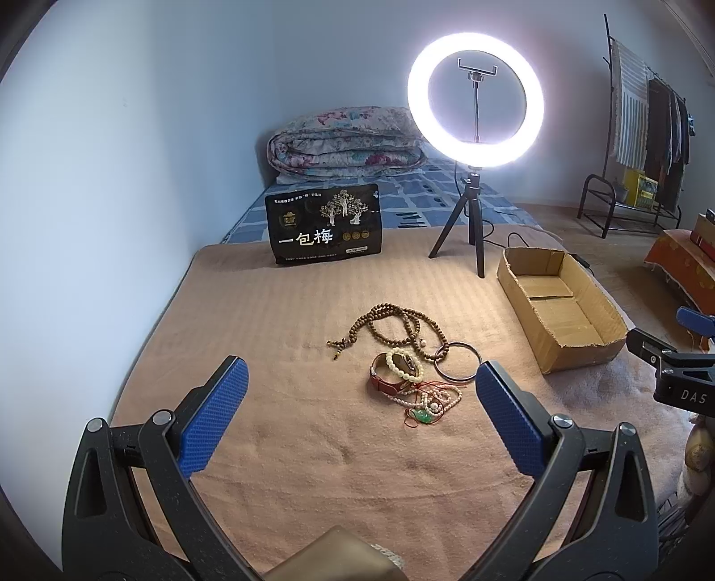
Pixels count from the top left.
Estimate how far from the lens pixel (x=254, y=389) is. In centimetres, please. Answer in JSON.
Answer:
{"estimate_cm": 33.8}
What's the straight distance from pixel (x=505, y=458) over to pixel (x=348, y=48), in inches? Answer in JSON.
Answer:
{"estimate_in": 72.7}
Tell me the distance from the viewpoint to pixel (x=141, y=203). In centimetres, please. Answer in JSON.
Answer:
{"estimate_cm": 40.7}
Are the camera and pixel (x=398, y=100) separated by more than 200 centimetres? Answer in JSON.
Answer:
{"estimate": false}
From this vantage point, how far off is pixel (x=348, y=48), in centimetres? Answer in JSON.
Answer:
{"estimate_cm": 118.2}
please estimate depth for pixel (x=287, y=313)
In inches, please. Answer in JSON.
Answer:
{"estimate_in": 18.2}
